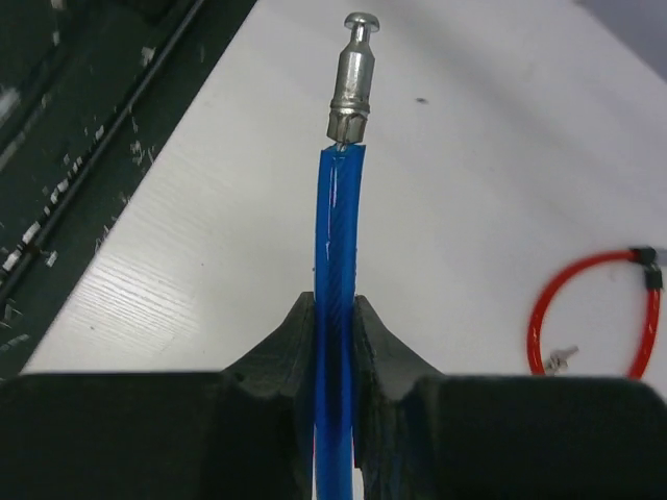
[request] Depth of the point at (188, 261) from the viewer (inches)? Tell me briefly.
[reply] Roughly 13.3 inches.
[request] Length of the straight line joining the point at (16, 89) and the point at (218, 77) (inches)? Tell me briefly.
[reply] Just about 5.9 inches.
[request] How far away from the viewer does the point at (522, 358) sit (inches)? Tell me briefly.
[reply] Around 17.1 inches.
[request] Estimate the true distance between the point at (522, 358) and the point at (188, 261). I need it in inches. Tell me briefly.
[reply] About 13.9 inches.
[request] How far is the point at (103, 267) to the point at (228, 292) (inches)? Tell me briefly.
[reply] Looks like 3.9 inches.
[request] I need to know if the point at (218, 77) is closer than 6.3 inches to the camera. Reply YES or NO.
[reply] NO
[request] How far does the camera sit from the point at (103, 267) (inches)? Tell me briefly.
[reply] Close to 12.5 inches.
